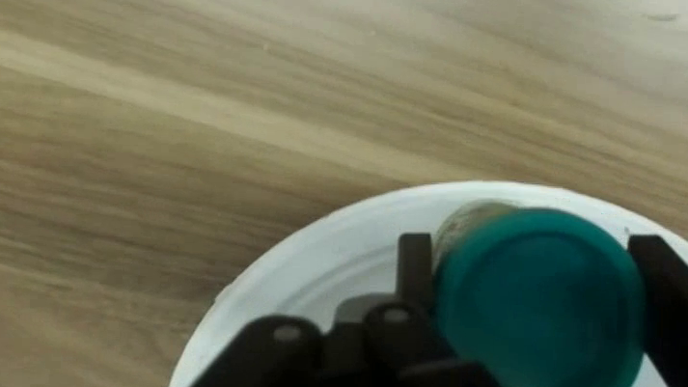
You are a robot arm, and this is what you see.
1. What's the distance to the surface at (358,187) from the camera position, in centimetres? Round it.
24 centimetres.
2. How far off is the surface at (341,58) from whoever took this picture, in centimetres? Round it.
It's about 23 centimetres away.
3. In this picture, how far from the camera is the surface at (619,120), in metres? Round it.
Its depth is about 0.23 metres.
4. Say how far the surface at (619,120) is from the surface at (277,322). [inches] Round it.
It's about 6 inches.
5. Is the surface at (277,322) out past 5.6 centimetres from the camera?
Yes
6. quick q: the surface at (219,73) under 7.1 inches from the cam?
No
